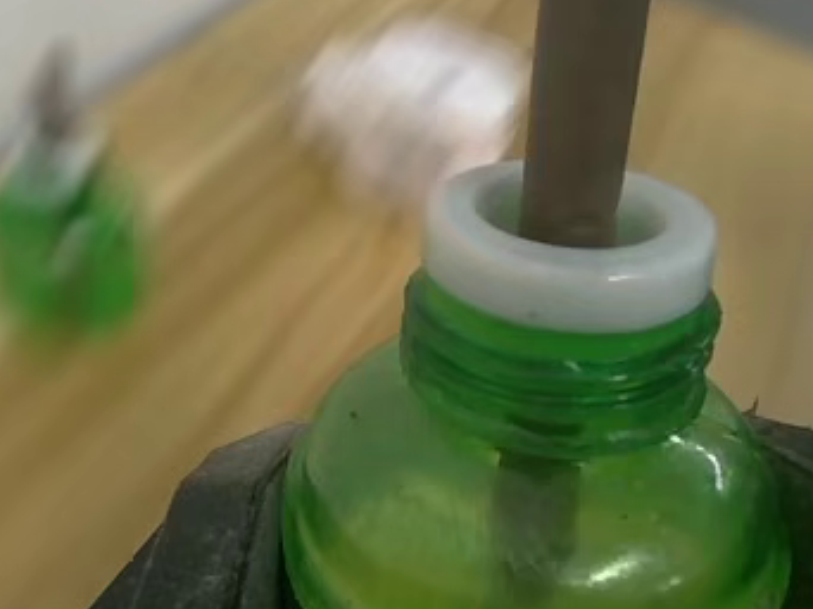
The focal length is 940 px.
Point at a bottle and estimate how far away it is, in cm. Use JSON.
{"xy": [540, 562], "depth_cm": 6.8}
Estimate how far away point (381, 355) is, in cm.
8.1
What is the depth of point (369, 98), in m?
0.315
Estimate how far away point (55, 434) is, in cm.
25.1
